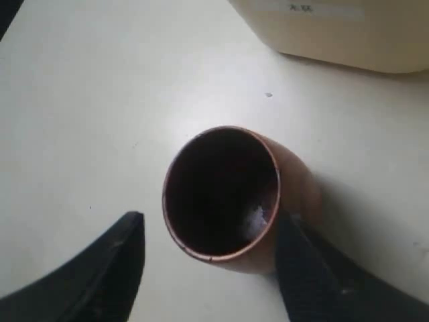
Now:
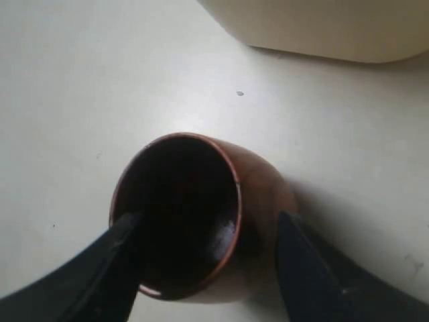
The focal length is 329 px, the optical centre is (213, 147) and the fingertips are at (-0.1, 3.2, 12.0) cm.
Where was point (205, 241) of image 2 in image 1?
[236, 222]
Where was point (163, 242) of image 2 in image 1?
[202, 220]
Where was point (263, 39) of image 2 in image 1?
[293, 48]
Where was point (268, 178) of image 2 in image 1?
[298, 169]
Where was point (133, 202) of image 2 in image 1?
[181, 186]
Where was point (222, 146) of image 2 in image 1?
[264, 139]
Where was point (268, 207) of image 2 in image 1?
[299, 194]
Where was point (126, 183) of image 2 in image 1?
[176, 169]
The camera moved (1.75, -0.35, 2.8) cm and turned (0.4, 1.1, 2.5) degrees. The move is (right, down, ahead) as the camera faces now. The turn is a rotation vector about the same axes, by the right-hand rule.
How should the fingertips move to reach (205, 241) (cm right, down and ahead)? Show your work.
In image 1: (236, 222)
Lens distortion: small
With the camera's turn undone = (236, 222) rotated by (-0.4, -1.1, -2.5) degrees = (233, 223)
Parallax in x = 233 − 205 = 28 px
Pixels from centre = 233 − 213 = 20 px
Depth = (focal length × move right − pixels from centre × move ahead) ÷ parallax = (329 × 1.75 − 20 × 2.8) ÷ 28 = (575.75 − 56) ÷ 28 = 519.75 ÷ 28 = 18.6 cm
Right of the camera = (x − centre x) × depth ÷ focal length = (205 − 213) × 18.6 ÷ 329 = -0.5 cm
Down from the camera = (y − centre y) × depth ÷ focal length = (241 − 147) × 18.6 ÷ 329 = 5.3 cm
Offset = (right, down, depth) − fingertips = (-0.5, 5.3, 18.6) − (-0.1, 3.2, 12.0) = (-0.4, 2.1, 6.6) cm
Between the fingers? no
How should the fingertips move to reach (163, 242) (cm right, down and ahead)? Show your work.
In image 1: (202, 220)
Lens distortion: small
With the camera's turn undone = (202, 220) rotated by (-0.4, -1.1, -2.5) degrees = (199, 223)
Parallax in x = 199 − 163 = 36 px
Pixels from centre = 199 − 213 = -14 px
Depth = (focal length × move right − pixels from centre × move ahead) ÷ parallax = (329 × 1.75 − (-14) × 2.8) ÷ 36 = (575.75 − (-39.2)) ÷ 36 = 614.95 ÷ 36 = 17.1 cm
Right of the camera = (x − centre x) × depth ÷ focal length = (163 − 213) × 17.1 ÷ 329 = -2.6 cm
Down from the camera = (y − centre y) × depth ÷ focal length = (242 − 147) × 17.1 ÷ 329 = 4.9 cm
Offset = (right, down, depth) − fingertips = (-2.6, 4.9, 17.1) − (-0.1, 3.2, 12.0) = (-2.5, 1.7, 5.1) cm
Between the fingers? no
